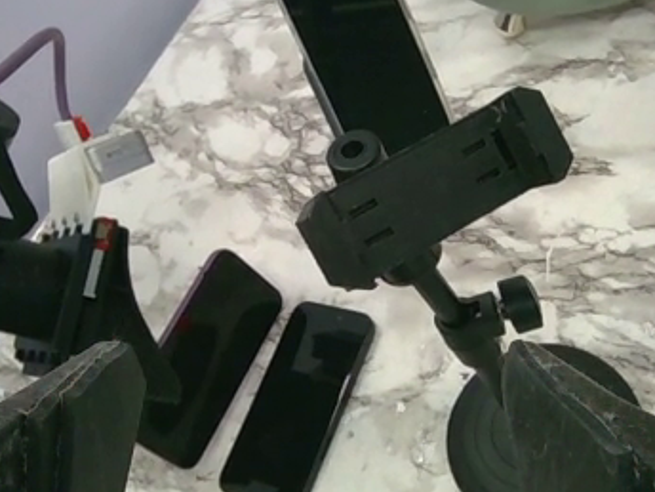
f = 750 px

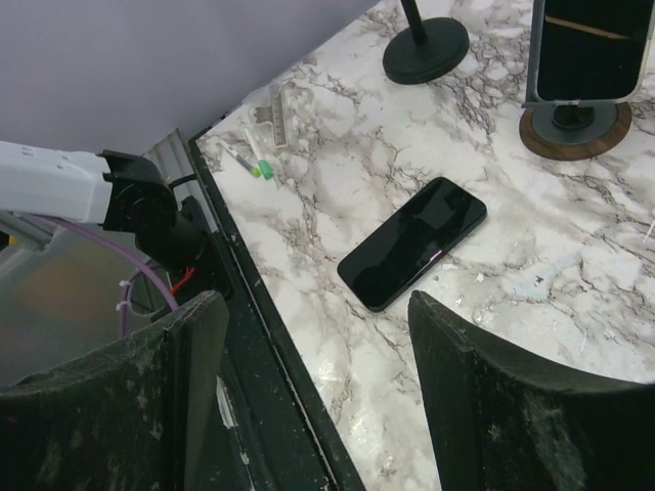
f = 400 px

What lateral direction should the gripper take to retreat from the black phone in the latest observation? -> left
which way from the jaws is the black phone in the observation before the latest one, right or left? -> left
